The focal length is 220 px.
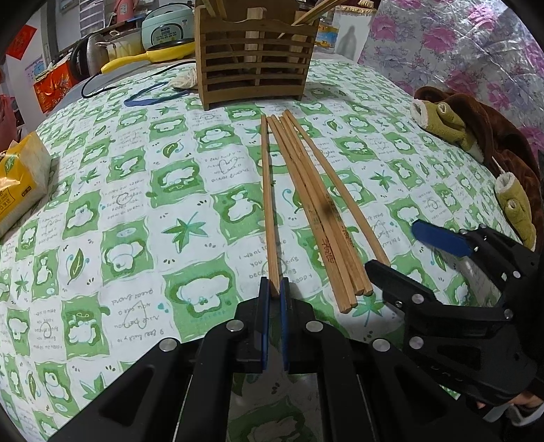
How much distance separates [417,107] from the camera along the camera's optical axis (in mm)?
314

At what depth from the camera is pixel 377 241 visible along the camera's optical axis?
0.497 ft

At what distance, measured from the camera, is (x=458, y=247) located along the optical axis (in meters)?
0.120

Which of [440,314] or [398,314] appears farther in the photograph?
[398,314]

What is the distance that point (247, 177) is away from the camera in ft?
0.562

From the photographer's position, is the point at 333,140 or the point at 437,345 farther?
the point at 333,140

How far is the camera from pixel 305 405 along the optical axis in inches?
3.34

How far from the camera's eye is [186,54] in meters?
0.422

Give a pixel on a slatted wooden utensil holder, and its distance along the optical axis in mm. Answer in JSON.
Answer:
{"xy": [255, 61], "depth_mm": 209}

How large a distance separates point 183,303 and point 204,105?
227 millimetres

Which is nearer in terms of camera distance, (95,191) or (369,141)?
(95,191)

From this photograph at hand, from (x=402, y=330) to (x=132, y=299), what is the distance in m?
0.178

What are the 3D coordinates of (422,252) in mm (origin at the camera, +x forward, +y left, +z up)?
(152, -130, -26)

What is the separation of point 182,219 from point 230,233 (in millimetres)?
37

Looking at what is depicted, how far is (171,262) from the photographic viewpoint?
12.6 centimetres

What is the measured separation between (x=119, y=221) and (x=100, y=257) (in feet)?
0.107

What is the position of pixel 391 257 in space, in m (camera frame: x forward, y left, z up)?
(0.146, -0.091, -0.028)

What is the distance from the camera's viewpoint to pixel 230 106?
9.49 inches
